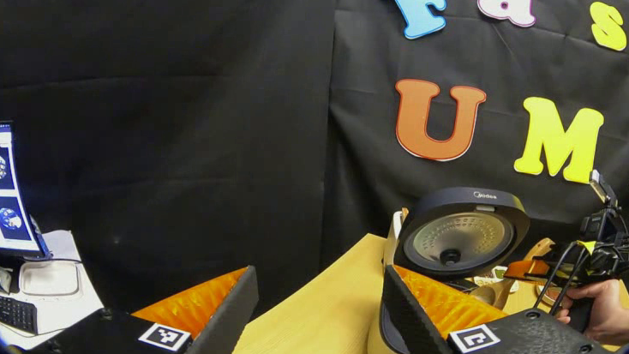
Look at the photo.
What distance separates the spot at pixel (218, 57) from the spot at pixel (512, 221)?
1. 1.264 meters
2. 0.804 meters
Answer: 2
which is nearer, the spot at pixel (243, 321) or the spot at pixel (200, 63)
1. the spot at pixel (243, 321)
2. the spot at pixel (200, 63)
Answer: 1
Camera distance of the spot at pixel (218, 57)?
1. 0.665 meters
2. 0.310 meters
3. 3.054 meters
4. 1.425 meters
Answer: 1
Please report how much more distance separates the camera from the spot at pixel (244, 35) than from the spot at pixel (512, 221).
1. 0.715 meters
2. 0.362 meters
3. 1.412 meters
Answer: 2
From this vantage point, how far off is the spot at pixel (146, 69)?
1. 0.541 meters
2. 0.327 meters
Answer: 1
From where this photo was taken, how far away is the spot at pixel (414, 286)?
1. 0.121 meters
2. 0.079 meters
Answer: 1
What is the direct line distance between the spot at pixel (243, 321) and the spot at pixel (244, 35)?
1. 0.391 meters
2. 0.564 meters
3. 0.815 meters
Answer: 3
